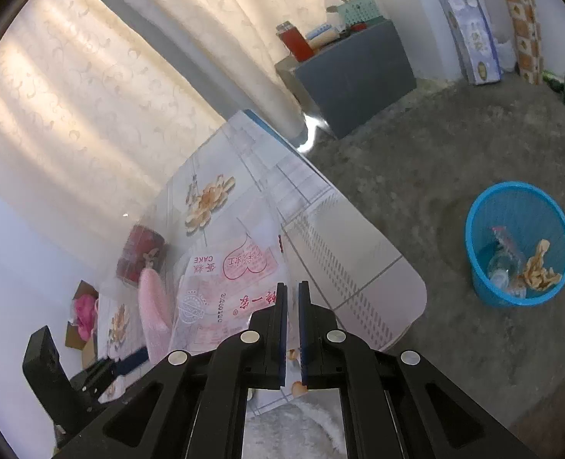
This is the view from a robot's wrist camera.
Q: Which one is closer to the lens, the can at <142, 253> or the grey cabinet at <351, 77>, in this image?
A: can
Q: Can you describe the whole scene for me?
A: A black gripper reaches over a pale surface with flower and line patterns, where a light piece of material with pink designs lies. Patterned beige fabric runs along the left side, and a grey box-like cabinet with items on top stands at the back. To the right is an open stretch of grey floor with a tub on it.
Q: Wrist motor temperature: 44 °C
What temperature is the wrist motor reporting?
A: The wrist motor is reporting 44 °C.
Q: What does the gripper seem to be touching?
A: Pale material with pink designs
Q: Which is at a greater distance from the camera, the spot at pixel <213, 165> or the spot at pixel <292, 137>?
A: spot at pixel <292, 137>
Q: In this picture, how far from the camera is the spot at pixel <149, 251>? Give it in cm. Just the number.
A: 33.0
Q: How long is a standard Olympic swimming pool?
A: A standard Olympic swimming pool is 50 metres long.
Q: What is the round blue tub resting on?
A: The round blue tub is resting on the grey floor.
